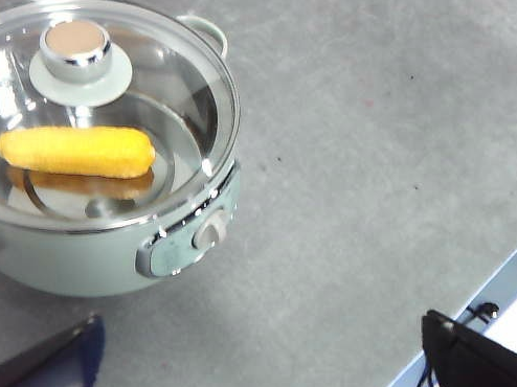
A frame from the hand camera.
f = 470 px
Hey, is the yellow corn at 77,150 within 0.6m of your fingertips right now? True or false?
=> True.
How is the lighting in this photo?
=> Bright, with some glare
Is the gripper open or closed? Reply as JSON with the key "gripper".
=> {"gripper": "open"}
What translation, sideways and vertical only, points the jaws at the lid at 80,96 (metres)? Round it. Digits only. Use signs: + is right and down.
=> -0.13, -0.04
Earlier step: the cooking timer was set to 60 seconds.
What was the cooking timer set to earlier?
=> The cooking timer was set to 60 seconds.
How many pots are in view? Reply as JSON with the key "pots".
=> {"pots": 1}
